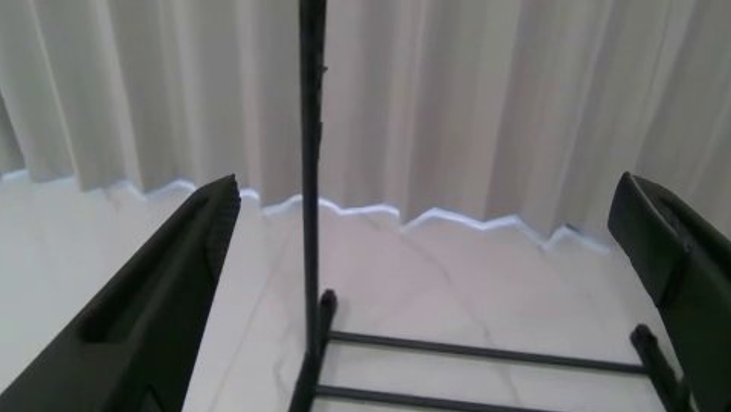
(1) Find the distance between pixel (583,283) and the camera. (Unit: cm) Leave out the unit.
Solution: 128.6
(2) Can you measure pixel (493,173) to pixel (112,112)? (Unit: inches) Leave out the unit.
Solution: 43.5
